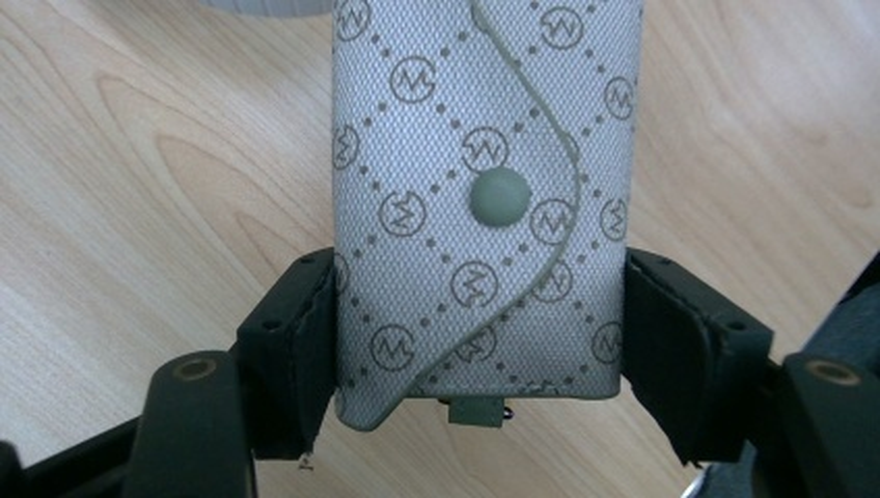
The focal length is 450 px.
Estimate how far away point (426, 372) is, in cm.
8.2
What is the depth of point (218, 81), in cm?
16.8
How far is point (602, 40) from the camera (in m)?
0.08
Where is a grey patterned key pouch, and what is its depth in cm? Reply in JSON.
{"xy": [484, 86], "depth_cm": 7.6}
